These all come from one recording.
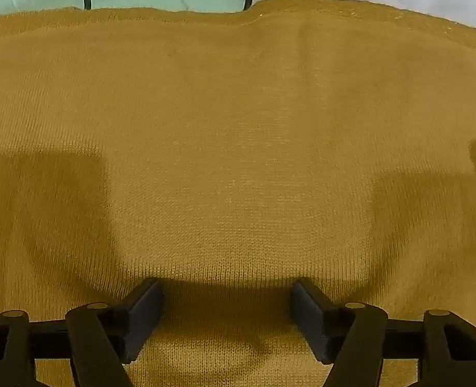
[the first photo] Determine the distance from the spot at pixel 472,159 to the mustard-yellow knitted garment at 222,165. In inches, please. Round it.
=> 5
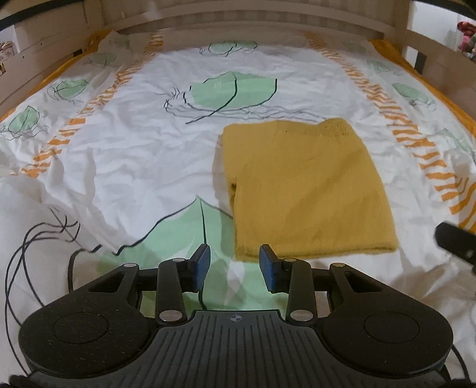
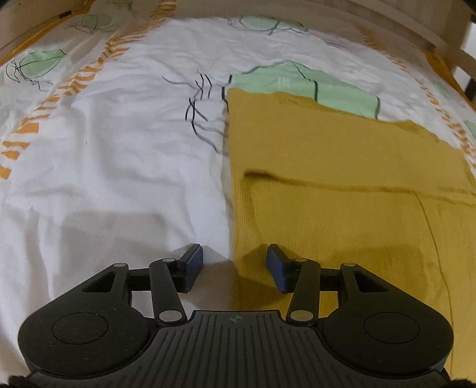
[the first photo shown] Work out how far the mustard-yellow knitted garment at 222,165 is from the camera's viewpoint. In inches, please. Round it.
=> 6
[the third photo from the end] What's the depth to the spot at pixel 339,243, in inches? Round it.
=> 6
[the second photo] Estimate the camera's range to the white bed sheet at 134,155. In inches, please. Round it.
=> 13
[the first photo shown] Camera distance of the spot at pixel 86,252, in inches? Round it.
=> 5
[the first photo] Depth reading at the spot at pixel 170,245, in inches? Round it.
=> 6
